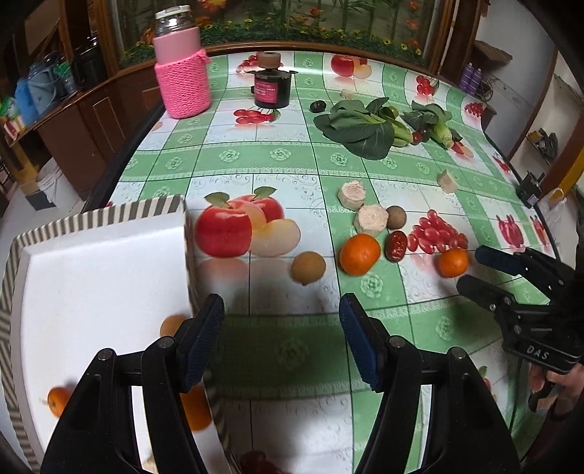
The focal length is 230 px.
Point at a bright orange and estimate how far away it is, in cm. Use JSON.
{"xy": [195, 405], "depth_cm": 9.2}
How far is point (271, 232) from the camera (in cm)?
18.8
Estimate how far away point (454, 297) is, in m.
0.16
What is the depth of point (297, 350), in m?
0.14
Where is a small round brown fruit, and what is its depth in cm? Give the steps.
Position in the image: (309, 265)
Endpoints: (300, 283), (315, 252)
Size in pixels = √((315 − 300)² + (283 − 252)²) = 34 px
True size ≈ 2.4 cm
Depth = focal length × true size / size in pixels = 230 × 2.4 / 34 = 16.2 cm
